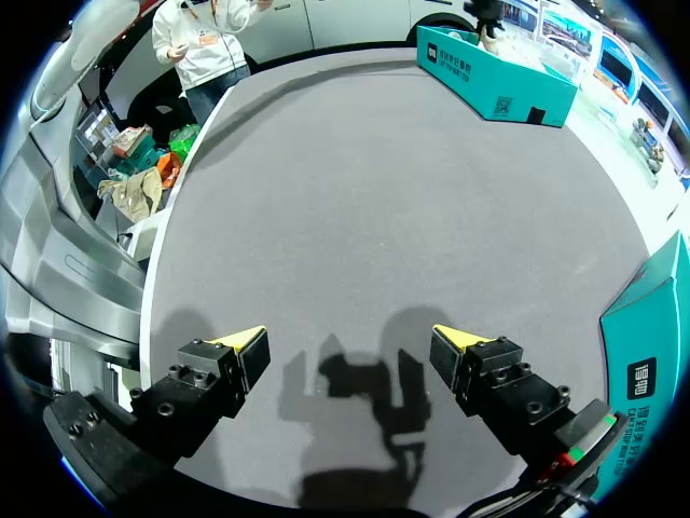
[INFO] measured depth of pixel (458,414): 5.9 inches.
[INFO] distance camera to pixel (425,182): 10.8 inches.
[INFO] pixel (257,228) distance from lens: 10.8 inches.
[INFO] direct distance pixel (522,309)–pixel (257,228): 12.8 inches.
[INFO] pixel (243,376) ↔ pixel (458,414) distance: 7.5 inches.
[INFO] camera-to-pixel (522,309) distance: 7.3 inches.
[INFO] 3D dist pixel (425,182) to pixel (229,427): 14.7 inches.
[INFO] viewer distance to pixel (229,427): 6.3 inches.
